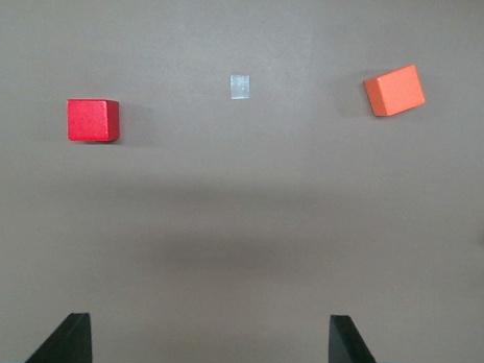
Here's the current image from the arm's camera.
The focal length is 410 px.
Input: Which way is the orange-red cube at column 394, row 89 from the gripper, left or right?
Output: right
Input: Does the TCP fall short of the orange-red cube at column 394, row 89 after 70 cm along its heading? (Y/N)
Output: N
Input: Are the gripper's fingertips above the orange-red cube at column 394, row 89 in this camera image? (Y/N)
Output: N
